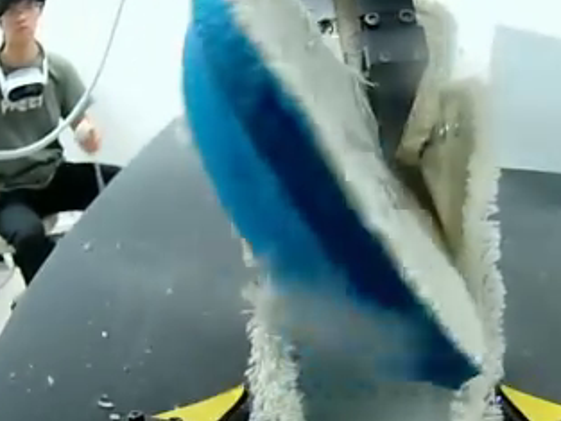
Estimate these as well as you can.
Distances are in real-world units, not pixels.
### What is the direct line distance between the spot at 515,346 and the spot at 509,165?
Approx. 9.7 inches.

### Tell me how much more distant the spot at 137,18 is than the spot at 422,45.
Approx. 51.2 inches.

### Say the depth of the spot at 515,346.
Approx. 5.3 inches.

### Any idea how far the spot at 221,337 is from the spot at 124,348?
Approx. 1.9 inches.

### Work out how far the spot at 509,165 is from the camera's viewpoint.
Approx. 12.6 inches.

